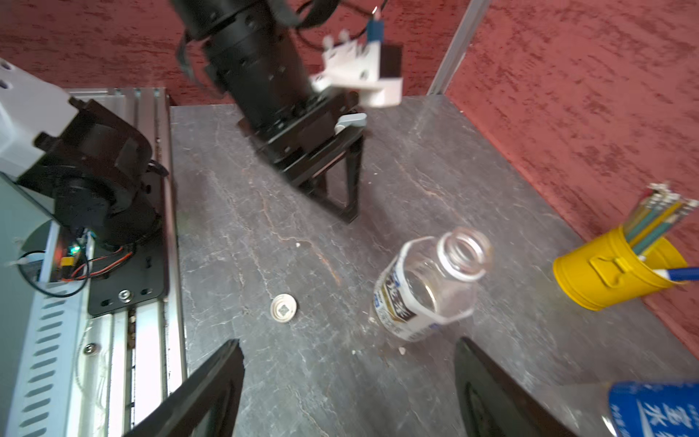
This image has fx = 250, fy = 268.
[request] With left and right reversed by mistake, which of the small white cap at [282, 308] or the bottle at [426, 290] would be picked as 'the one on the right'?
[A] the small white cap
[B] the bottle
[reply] A
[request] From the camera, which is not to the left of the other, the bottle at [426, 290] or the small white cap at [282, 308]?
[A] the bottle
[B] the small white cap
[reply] A
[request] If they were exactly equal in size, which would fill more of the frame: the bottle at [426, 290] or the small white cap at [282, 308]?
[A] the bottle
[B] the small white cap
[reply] A
